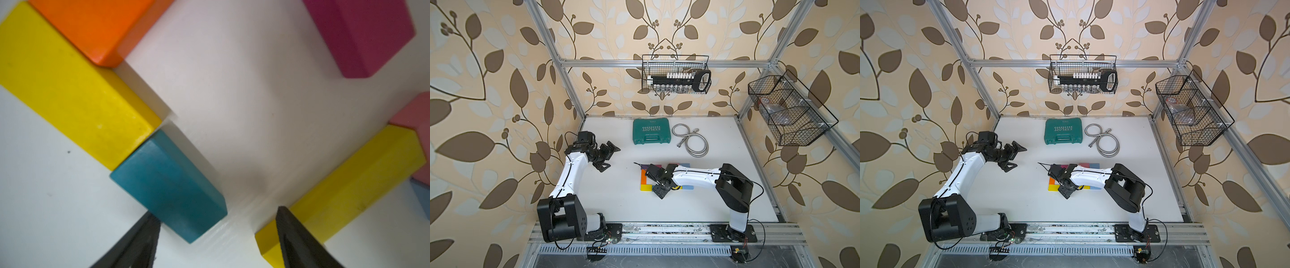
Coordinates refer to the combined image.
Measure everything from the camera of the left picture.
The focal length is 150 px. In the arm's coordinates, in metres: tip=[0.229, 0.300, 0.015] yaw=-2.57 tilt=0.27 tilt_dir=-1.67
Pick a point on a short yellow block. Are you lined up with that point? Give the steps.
Short yellow block: at (74, 92)
Where the gripper would land: (216, 218)
Offset right in the image ≈ -0.061 m
Offset up in the image ≈ 0.071 m
Image right, in the arm's axes = (cos(yaw), sin(yaw)) = (cos(-2.57), sin(-2.57)) = (-0.841, -0.541)
Image up, in the arm's axes = (-sin(yaw), cos(yaw)) = (0.541, -0.841)
Move = offset right · image right + offset up · image up = -0.061 · (-0.841, -0.541) + 0.071 · (0.541, -0.841) = (0.090, -0.027) m
New position = tip + move = (0.229, 0.300) + (0.090, -0.027) = (0.319, 0.273) m
Length of the move = √(0.090² + (-0.027)²) = 0.094 m
Lined up (within 0.02 m)? 0.094 ≥ 0.02, so no
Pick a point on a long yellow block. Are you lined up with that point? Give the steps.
Long yellow block: at (349, 185)
Where the gripper would land: (216, 218)
Offset right in the image ≈ 0.087 m
Offset up in the image ≈ 0.018 m
Image right, in the arm's axes = (cos(yaw), sin(yaw)) = (cos(-2.57), sin(-2.57)) = (-0.841, -0.541)
Image up, in the arm's axes = (-sin(yaw), cos(yaw)) = (0.541, -0.841)
Move = offset right · image right + offset up · image up = 0.087 · (-0.841, -0.541) + 0.018 · (0.541, -0.841) = (-0.063, -0.062) m
New position = tip + move = (0.229, 0.300) + (-0.063, -0.062) = (0.166, 0.238) m
Length of the move = √((-0.063)² + (-0.062)²) = 0.088 m
Lined up (within 0.02 m)? 0.088 ≥ 0.02, so no
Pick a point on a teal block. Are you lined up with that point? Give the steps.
Teal block: at (167, 185)
Where the gripper would land: (216, 218)
Offset right in the image ≈ -0.027 m
Offset up in the image ≈ 0.028 m
Image right, in the arm's axes = (cos(yaw), sin(yaw)) = (cos(-2.57), sin(-2.57)) = (-0.841, -0.541)
Image up, in the arm's axes = (-sin(yaw), cos(yaw)) = (0.541, -0.841)
Move = offset right · image right + offset up · image up = -0.027 · (-0.841, -0.541) + 0.028 · (0.541, -0.841) = (0.038, -0.009) m
New position = tip + move = (0.229, 0.300) + (0.038, -0.009) = (0.267, 0.291) m
Length of the move = √(0.038² + (-0.009)²) = 0.039 m
Lined up (within 0.02 m)? 0.039 ≥ 0.02, so no
